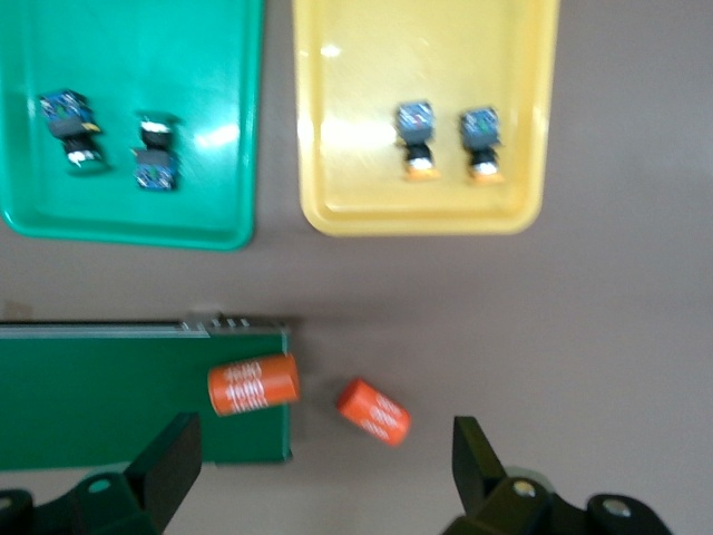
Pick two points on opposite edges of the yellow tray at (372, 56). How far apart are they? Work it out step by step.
Actual size ≈ 26.6 cm
Edge pixels: (299, 117), (548, 117)
Size in the image = 548 - 299 = 249 px
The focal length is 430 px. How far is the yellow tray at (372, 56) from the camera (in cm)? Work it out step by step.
Depth = focal length * actual size / size in the image = 430 * 26.6 / 249 = 45.9 cm
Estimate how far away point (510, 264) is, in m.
0.52
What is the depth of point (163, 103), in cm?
45.0
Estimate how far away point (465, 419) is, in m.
0.14
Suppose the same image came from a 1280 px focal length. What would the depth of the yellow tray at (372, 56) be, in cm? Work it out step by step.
Depth = focal length * actual size / size in the image = 1280 * 26.6 / 249 = 136.7 cm
